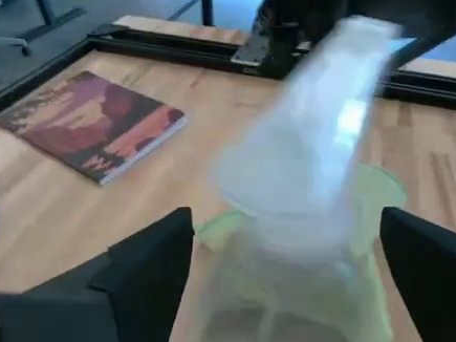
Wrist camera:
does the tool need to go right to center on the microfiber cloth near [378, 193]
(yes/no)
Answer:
yes
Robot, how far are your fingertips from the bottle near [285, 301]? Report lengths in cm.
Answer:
21.8
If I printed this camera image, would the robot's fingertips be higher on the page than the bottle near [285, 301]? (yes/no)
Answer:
yes
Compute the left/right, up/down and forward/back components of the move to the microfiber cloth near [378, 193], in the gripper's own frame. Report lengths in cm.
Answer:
right 13.1, down 11.1, forward 27.2
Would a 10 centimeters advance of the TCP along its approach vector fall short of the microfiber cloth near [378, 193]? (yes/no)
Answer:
yes
